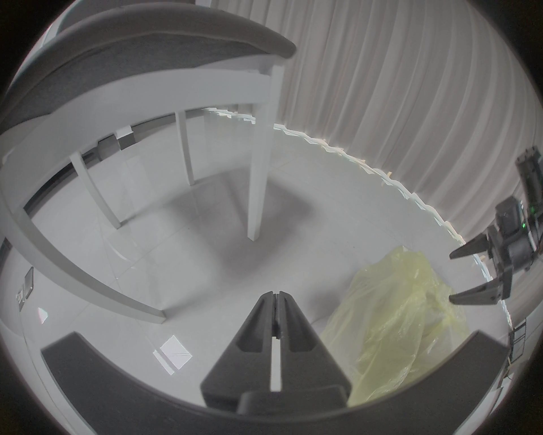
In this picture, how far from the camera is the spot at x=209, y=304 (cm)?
29.8
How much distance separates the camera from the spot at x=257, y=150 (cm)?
24.0
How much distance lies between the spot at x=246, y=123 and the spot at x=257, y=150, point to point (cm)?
135.9
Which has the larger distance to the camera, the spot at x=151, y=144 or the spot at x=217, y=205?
spot at x=151, y=144
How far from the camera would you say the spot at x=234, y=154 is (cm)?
78.6
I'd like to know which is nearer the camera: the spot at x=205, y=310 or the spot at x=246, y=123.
spot at x=205, y=310
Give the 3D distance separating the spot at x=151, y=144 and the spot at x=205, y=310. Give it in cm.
112.5
